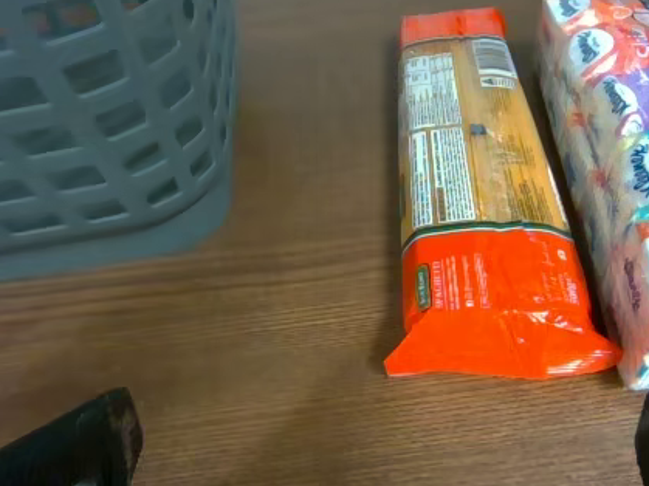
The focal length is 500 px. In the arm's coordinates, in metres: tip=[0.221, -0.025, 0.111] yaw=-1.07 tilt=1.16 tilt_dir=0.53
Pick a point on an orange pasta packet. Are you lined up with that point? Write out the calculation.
Orange pasta packet: at (487, 203)
Going straight down, the gripper lands: below the image
Offset right in the image ~ 0.042 m
Offset up in the image ~ 0.142 m
Image right, in the arm's axes = (cos(yaw), sin(yaw)) = (cos(-1.07), sin(-1.07)) = (0.480, -0.877)
Image up, in the arm's axes = (-sin(yaw), cos(yaw)) = (0.877, 0.480)
Move = offset right * image right + offset up * image up = 0.042 * (0.480, -0.877) + 0.142 * (0.877, 0.480) = (0.145, 0.031) m
Goal = tip + move = (0.221, -0.025) + (0.145, 0.031) = (0.366, 0.006) m
Length of the move = sqrt(0.145**2 + 0.031**2) = 0.148 m
Lined up (within 0.02 m)? 0.148 >= 0.02, so no
